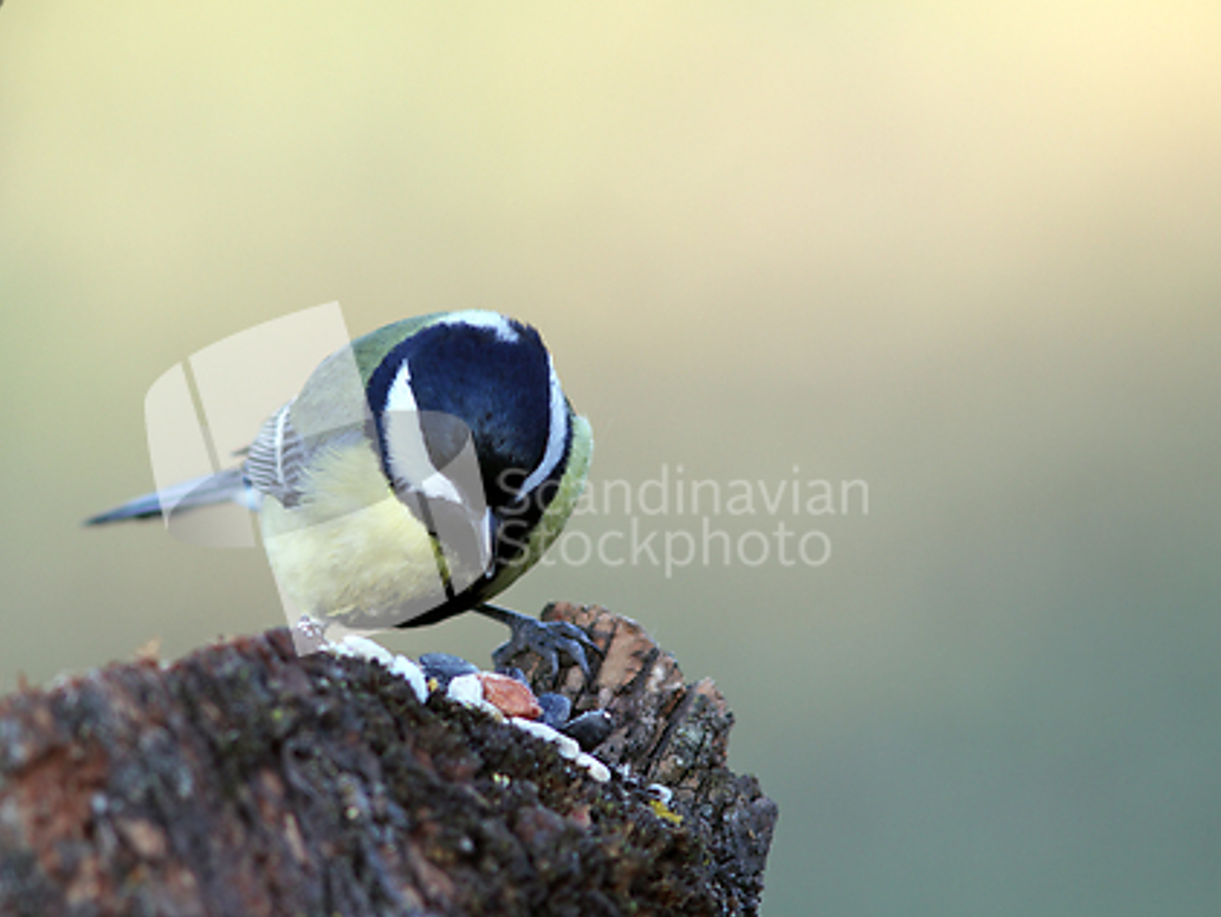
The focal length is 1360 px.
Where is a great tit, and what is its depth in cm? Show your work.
Pixel: (412, 478)
Opposite edges: (94, 519), (591, 432)
Size in the image = √((591 - 94)² + (519 - 432)²) = 505 px
Physical size ≈ 9.0 cm
Distance from the camera = focal length · physical size / size in the image = 1360 · 9.0 / 505 = 24.2 cm
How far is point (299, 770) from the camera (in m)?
0.145
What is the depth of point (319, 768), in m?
0.147
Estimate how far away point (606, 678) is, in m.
0.232
